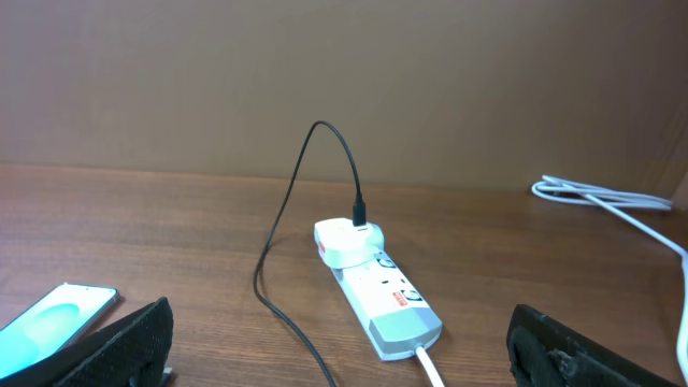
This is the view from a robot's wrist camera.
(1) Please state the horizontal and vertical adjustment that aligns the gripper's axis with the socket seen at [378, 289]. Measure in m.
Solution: 0.036 m right; 0.159 m down
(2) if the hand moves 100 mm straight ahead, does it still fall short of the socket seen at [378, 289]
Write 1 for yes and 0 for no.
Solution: 1
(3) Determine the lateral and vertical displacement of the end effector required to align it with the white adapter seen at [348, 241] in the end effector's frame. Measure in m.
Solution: 0.007 m right; 0.127 m down
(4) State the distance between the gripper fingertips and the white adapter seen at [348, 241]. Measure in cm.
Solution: 27.1 cm
